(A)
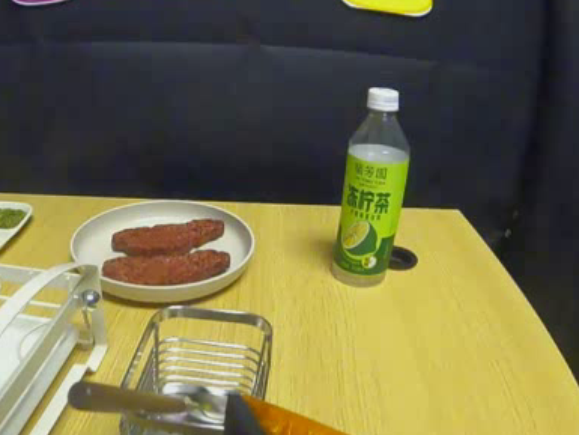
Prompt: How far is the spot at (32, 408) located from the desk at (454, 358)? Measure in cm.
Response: 33.9cm

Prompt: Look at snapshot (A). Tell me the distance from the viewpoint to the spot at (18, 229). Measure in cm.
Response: 54.8cm

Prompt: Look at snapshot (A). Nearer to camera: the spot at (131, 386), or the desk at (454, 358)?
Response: the spot at (131, 386)

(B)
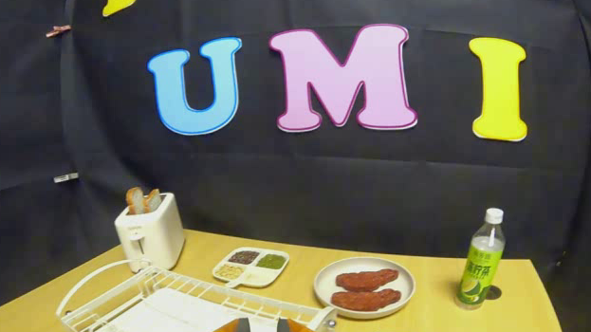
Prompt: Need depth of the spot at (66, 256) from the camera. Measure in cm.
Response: 84.5cm

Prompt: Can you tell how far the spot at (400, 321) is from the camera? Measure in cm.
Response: 44.6cm

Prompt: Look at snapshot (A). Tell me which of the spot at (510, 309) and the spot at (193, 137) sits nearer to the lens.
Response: the spot at (510, 309)

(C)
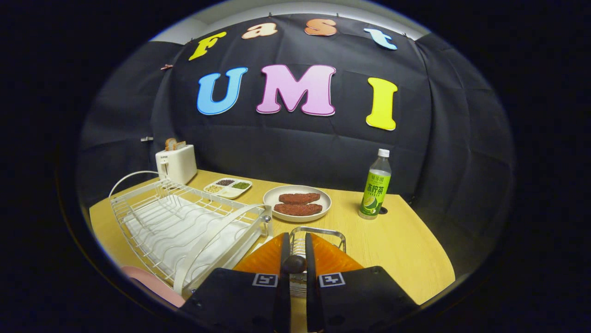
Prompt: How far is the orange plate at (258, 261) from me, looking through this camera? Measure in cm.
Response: 8.5cm

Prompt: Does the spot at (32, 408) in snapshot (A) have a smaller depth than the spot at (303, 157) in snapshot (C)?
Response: yes

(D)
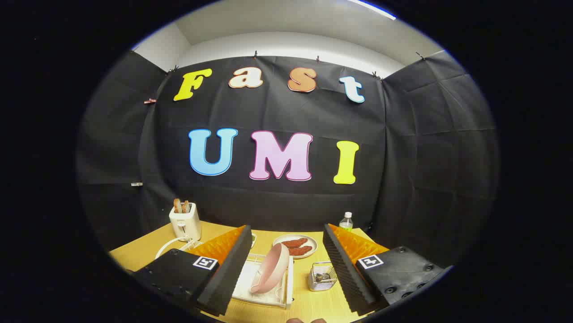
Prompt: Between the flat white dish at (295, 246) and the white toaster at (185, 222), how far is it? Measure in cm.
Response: 49.4cm

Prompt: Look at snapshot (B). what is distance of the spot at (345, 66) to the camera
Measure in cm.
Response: 71.3cm

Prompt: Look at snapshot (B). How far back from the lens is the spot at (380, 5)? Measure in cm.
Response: 65.9cm

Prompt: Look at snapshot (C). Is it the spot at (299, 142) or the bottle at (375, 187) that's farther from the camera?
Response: the spot at (299, 142)

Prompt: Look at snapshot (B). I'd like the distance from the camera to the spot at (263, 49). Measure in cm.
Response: 75.5cm

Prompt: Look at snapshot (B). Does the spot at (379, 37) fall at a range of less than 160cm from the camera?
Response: yes

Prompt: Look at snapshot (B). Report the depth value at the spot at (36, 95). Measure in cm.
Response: 76.3cm

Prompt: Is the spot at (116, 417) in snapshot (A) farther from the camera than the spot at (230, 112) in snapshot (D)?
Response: no

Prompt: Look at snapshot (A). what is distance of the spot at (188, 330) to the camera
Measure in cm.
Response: 39.9cm

